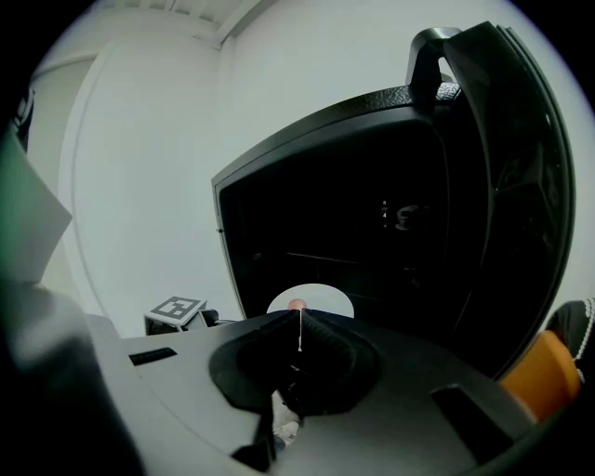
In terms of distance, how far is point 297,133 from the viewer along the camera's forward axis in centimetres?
12.3

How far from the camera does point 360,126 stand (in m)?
0.089

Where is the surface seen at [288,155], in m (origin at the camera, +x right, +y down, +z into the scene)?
(-0.011, -0.087, 0.136)

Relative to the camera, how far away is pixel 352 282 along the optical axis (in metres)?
0.447

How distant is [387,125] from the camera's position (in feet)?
0.254

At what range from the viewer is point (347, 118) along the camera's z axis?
0.092 meters

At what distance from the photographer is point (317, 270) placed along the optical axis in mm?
525

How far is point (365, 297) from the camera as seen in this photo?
1.396ft

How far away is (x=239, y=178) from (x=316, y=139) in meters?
0.137

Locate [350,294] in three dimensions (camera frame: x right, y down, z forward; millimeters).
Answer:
(181, 197, 455)

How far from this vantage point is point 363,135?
93 millimetres

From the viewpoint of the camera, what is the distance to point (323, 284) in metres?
0.523

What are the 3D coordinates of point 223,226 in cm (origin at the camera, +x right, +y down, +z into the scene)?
(-15.2, -2.3, 26.2)
